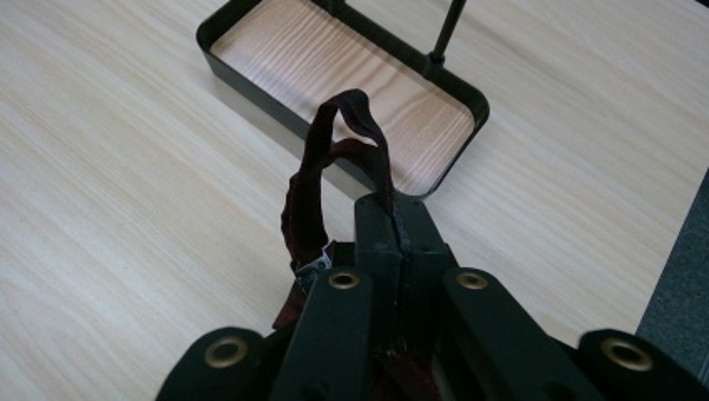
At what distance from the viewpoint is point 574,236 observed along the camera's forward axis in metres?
0.260

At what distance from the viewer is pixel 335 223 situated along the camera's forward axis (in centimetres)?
24.9

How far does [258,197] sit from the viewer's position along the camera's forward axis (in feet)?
0.825

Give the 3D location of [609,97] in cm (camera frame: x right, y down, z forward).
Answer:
(21.4, -8.6, 30.2)

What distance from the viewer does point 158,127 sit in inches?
10.38

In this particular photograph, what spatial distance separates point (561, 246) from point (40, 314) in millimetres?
340

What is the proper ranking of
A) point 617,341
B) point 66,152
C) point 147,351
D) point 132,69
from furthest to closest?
1. point 132,69
2. point 66,152
3. point 147,351
4. point 617,341

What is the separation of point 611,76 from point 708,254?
1.047 metres

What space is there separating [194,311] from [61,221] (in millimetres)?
110

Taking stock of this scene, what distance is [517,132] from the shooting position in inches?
11.18

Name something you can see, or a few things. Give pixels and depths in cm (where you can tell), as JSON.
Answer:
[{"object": "bow tie", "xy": [313, 187]}, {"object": "rack", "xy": [253, 19], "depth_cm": 28.8}]

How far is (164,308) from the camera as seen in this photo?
224mm

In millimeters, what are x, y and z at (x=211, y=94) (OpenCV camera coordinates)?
(-108, -80, 275)

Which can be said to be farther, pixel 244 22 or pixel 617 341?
pixel 244 22

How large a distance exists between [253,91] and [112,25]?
13.9 centimetres

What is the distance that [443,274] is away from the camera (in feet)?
0.247

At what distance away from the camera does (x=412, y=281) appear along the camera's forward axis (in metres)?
0.080
